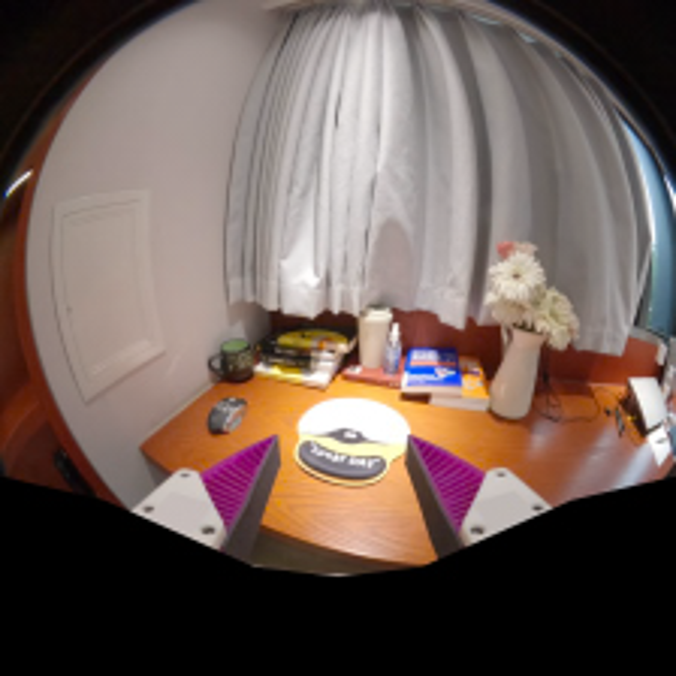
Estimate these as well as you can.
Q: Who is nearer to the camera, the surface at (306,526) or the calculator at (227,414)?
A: the surface at (306,526)
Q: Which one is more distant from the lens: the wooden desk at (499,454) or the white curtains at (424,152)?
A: the white curtains
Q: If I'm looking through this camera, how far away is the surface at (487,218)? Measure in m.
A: 0.516 m
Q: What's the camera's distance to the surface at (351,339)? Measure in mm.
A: 725 mm
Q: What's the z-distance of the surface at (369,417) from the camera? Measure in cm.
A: 55.5 cm
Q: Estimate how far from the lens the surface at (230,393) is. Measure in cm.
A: 63.3 cm
